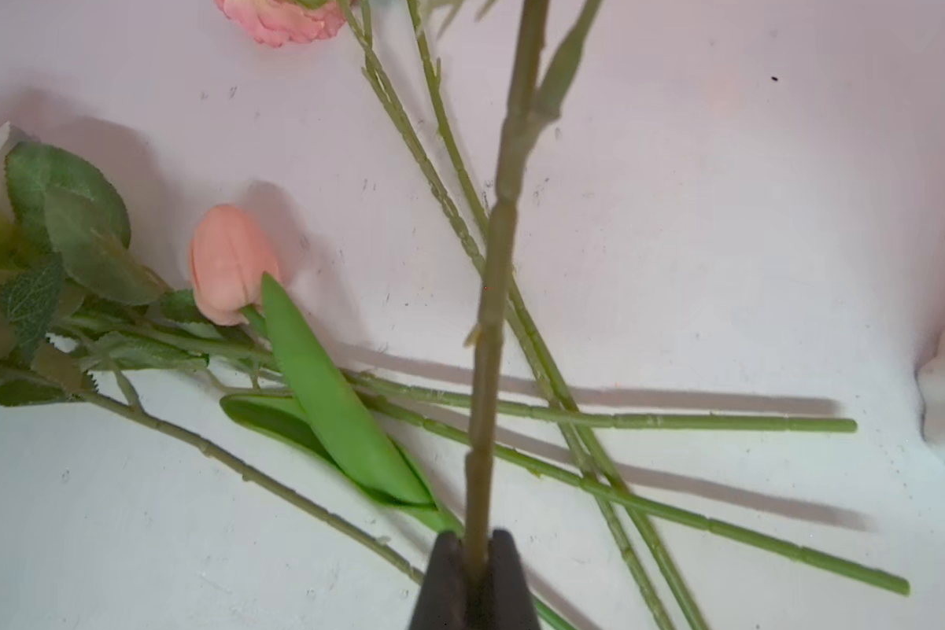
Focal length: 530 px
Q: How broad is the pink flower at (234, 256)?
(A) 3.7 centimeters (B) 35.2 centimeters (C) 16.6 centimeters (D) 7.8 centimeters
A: (A)
